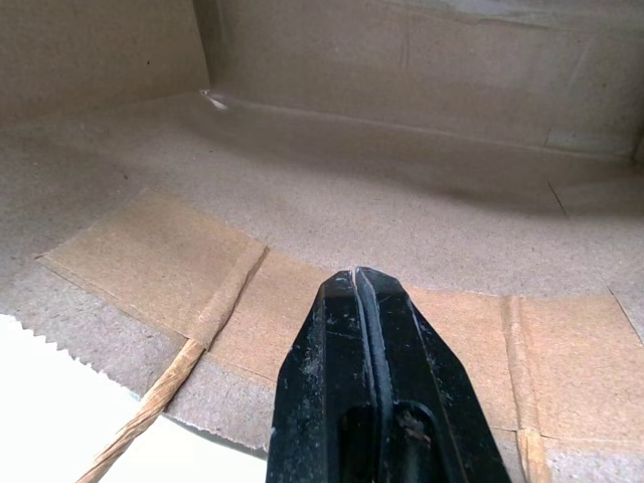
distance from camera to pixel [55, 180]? 155 mm
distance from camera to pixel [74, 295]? 116 mm
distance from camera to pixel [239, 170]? 202 mm
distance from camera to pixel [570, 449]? 91 mm
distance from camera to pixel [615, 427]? 96 mm
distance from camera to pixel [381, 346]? 68 mm
